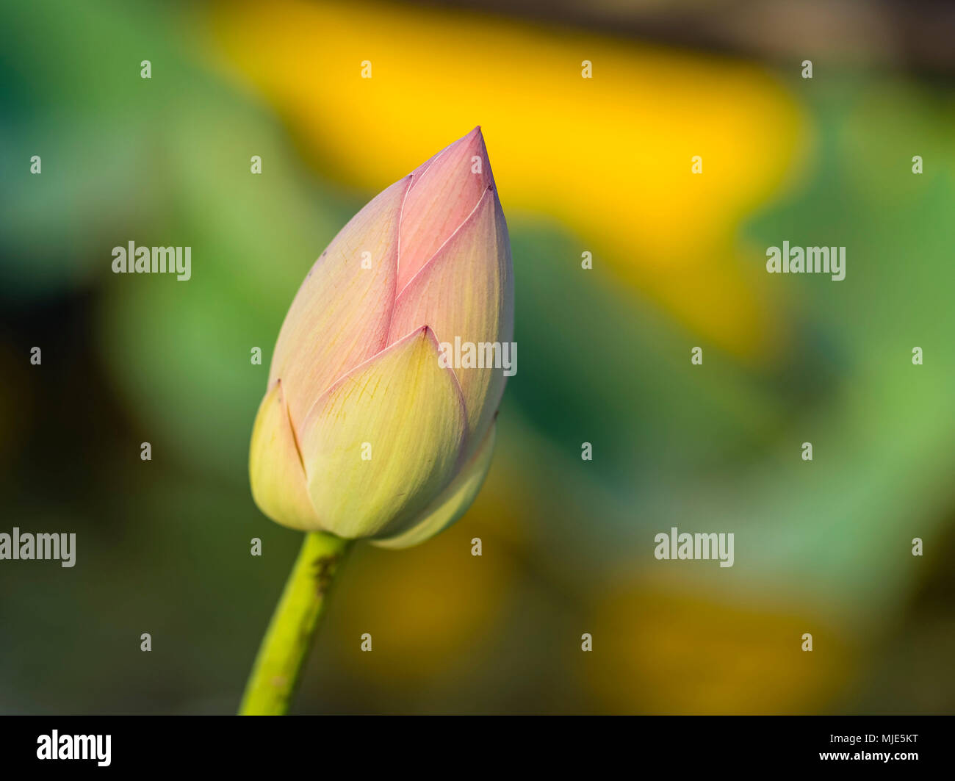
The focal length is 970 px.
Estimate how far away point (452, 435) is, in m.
0.221
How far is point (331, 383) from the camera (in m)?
0.221
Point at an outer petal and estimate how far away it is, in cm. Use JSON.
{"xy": [467, 303], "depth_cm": 21.5}
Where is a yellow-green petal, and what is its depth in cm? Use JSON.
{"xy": [385, 440], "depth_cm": 21.8}
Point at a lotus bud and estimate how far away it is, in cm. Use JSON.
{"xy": [392, 363], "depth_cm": 21.5}
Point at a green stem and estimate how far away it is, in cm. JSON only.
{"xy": [292, 627], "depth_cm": 23.8}
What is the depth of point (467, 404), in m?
0.221
